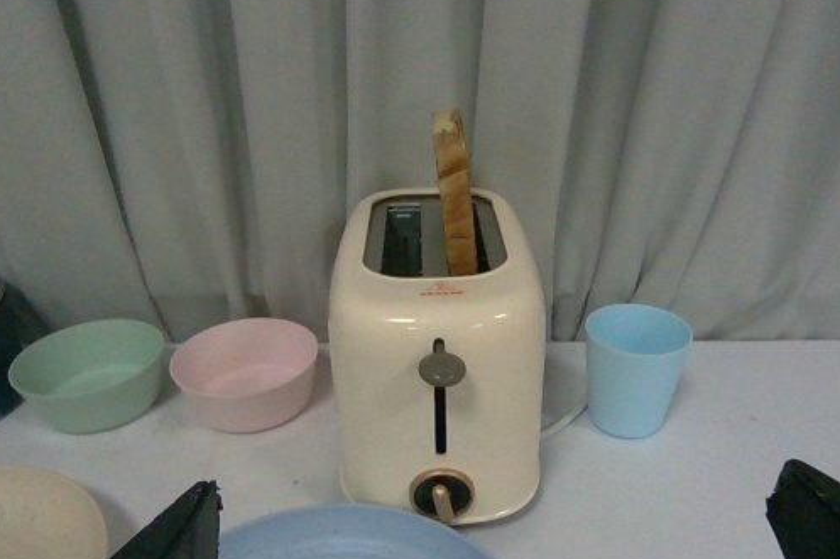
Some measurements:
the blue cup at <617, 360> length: 10.1 centimetres
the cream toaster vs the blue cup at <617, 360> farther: the blue cup
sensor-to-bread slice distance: 40.2 centimetres
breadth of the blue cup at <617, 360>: 6.5 centimetres
